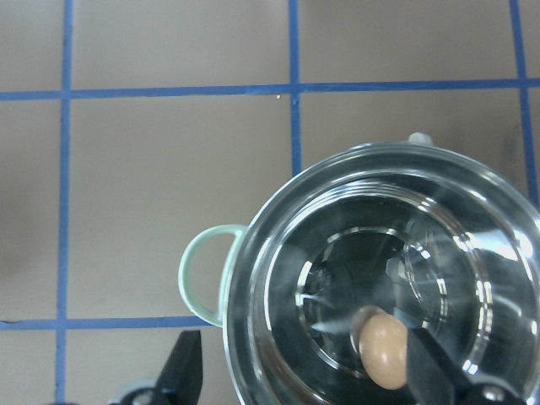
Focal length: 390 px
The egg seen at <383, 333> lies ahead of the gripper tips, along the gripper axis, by 6in.
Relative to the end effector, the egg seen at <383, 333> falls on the right.
